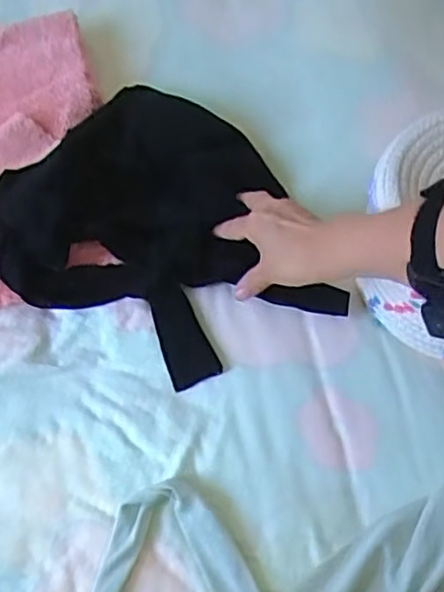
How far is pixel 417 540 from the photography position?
50.2 centimetres

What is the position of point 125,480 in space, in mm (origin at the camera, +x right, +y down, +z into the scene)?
(-81, 155, 537)

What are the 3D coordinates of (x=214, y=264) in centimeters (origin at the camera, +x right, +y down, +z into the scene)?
(-0.7, -3.0, 61.4)

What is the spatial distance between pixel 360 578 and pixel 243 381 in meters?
0.18

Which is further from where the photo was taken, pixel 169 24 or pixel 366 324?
pixel 169 24

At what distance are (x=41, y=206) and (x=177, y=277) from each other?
0.455 feet

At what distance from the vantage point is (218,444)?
55.1 cm

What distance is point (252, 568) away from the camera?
498 mm

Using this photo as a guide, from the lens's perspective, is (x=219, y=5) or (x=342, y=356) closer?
(x=342, y=356)

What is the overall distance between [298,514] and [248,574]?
6.4cm

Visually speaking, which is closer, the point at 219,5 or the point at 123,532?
the point at 123,532

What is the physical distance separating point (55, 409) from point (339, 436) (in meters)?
0.25

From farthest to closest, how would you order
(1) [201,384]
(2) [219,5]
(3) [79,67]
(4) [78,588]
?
(2) [219,5] > (3) [79,67] > (1) [201,384] > (4) [78,588]

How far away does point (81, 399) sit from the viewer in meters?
0.57

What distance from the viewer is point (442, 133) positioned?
1.812 feet

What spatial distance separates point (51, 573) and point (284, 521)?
191 millimetres

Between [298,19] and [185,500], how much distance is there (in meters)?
0.56

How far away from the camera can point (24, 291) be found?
1.947 feet

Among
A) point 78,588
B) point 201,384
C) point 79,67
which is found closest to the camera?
point 78,588

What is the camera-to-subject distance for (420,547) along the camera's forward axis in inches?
19.60

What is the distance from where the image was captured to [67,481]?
1.767ft

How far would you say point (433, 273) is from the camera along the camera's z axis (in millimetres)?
391

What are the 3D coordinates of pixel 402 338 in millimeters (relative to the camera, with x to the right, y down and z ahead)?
(162, 39, 591)
